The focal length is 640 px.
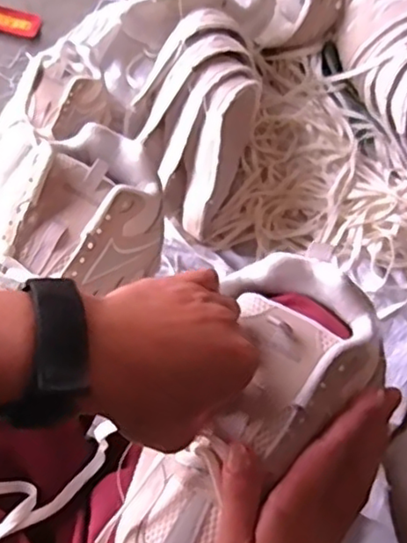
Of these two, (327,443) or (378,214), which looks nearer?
(327,443)

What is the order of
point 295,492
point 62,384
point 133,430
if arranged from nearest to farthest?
point 62,384
point 133,430
point 295,492

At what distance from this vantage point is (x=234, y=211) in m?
0.97

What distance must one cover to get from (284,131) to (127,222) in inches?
24.16

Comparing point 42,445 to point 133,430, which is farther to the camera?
point 42,445

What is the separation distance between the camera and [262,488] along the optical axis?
14.69 inches

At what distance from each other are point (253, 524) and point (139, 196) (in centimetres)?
23.5

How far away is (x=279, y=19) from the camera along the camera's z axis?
1.07m

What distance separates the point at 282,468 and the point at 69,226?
220 mm

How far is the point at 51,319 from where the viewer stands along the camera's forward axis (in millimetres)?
271

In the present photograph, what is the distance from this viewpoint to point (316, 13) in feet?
3.28

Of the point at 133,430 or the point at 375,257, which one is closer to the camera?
the point at 133,430

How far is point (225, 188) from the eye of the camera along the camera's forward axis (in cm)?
96.4

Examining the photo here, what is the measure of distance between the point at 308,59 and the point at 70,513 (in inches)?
32.43

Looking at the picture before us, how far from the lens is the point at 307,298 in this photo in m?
0.44

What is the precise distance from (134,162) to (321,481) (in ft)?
0.91

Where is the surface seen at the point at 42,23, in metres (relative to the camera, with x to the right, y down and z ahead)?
(-0.268, -0.412, 1.040)

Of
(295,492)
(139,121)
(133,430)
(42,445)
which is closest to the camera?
(133,430)

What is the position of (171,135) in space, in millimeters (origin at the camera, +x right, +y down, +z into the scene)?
(-47, -193, 910)

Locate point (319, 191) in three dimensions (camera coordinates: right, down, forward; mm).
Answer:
(173, -121, 997)

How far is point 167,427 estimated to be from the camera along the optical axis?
32.9cm

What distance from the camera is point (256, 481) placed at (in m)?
0.37

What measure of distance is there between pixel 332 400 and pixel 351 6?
79.2 centimetres
